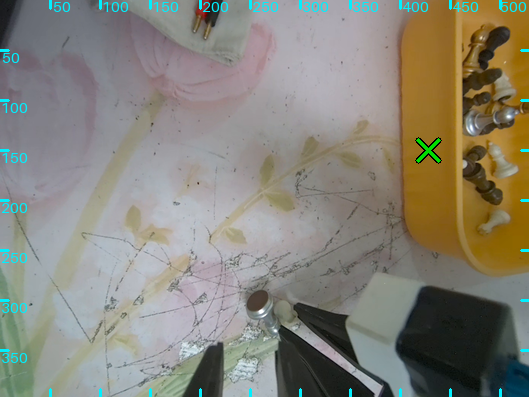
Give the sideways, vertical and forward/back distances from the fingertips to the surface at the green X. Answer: Right 5.9 inches, then up 1.4 inches, then forward 6.1 inches
